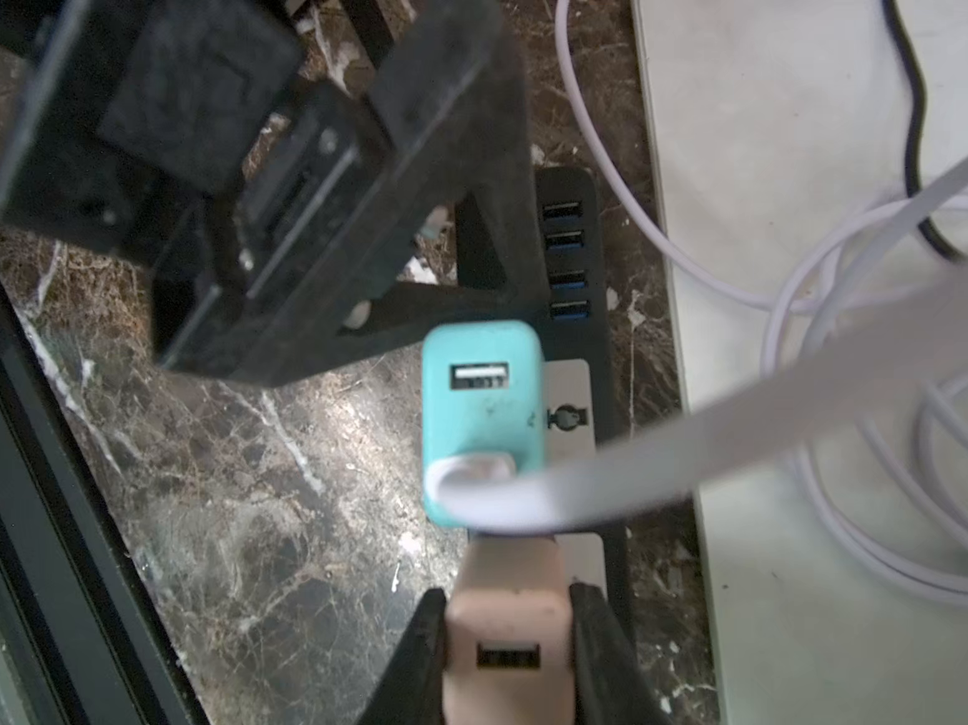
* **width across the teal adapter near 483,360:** 2.6 cm
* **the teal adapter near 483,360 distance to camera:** 9.1 cm
